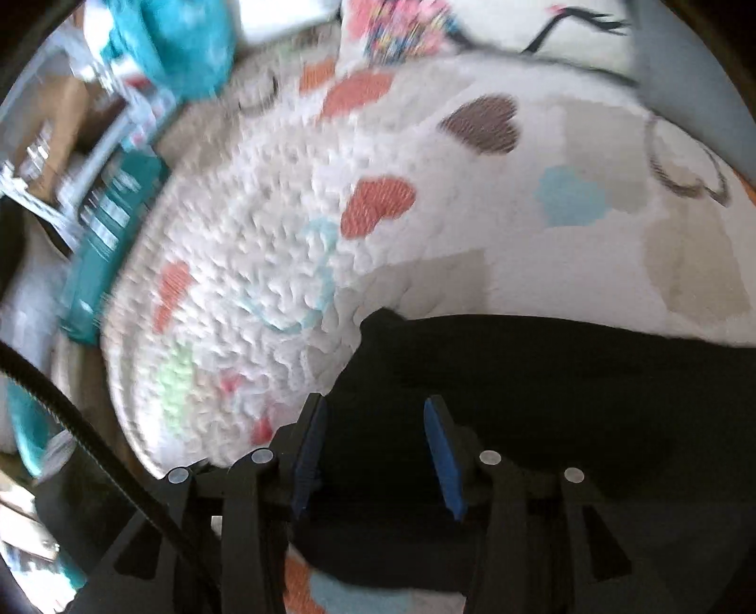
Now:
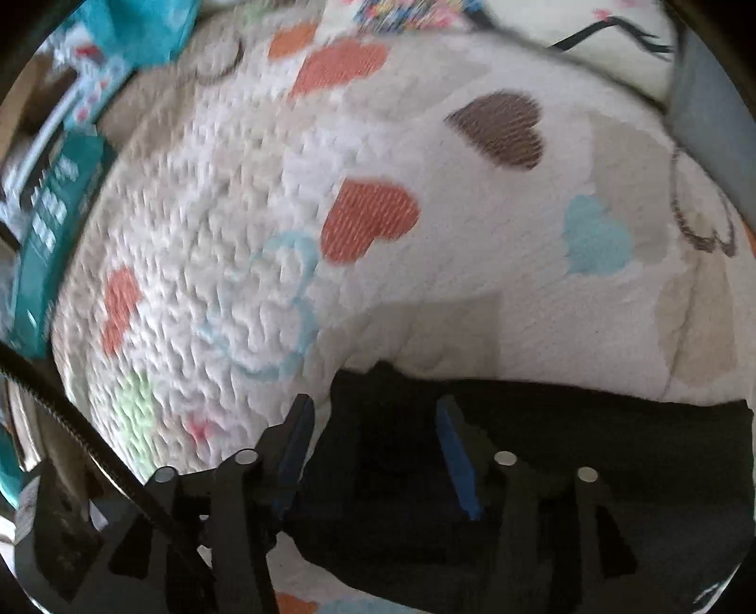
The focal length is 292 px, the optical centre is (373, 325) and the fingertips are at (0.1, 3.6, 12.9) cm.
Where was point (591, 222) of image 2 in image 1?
[566, 185]
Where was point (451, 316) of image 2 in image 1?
[443, 270]
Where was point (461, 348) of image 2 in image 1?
[453, 294]
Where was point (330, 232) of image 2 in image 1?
[347, 217]
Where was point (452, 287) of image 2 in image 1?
[444, 248]
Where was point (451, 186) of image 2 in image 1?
[442, 174]
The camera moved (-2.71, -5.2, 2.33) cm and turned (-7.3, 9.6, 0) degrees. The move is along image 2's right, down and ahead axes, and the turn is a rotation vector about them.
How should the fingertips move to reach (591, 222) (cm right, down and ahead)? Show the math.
Same point in image 1: (566, 185)
Lens distortion: large, but it mostly cancels out here
Without the rotation = (566, 185) rotated by (7.3, -9.6, 0) degrees = (512, 152)
Shift in x = 512 - 591 = -79 px
Pixels from centre = 512 - 373 = 139 px
Depth = (focal length · move right - pixels from centre · move ahead) / shift = (292 · (-2.71) - 139 · 2.33) / (-79) = (-791.32 - 323.87) / (-79) = -1115.19 / (-79) = 14.1 cm
Right of the camera ≈ 14.1 cm
Down from the camera ≈ -6.7 cm
Offset = (right, down, depth) - fingertips = (14.1, -6.7, 14.1) - (0.1, 3.6, 12.9) = (14.0, -10.3, 1.2) cm
Between the fingers? no
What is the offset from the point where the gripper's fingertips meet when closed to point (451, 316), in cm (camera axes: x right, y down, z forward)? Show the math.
Same point in image 1: (443, 270)
Lens distortion: small
Without the rotation = (443, 270) rotated by (7.3, -9.6, 0) degrees = (394, 232)
Shift in y = 232 - 316 = -84 px
Pixels from centre = 232 - 325 = -93 px
Depth = (focal length · move down - pixels from centre · move ahead) / shift = (292 · (-5.2) - (-93) · 2.33) / (-84) = (-1518.4 - (-216.69)) / (-84) = -1301.71 / (-84) = 15.5 cm
Right of the camera = (x - centre x) · depth / focal length = (451 - 373) · 15.5 / 292 = 4.1 cm
Down from the camera = (y - centre y) · depth / focal length = (316 - 325) · 15.5 / 292 = -0.5 cm
Offset = (right, down, depth) - fingertips = (4.1, -0.5, 15.5) - (0.1, 3.6, 12.9) = (4.0, -4.1, 2.6) cm
Between the fingers? no
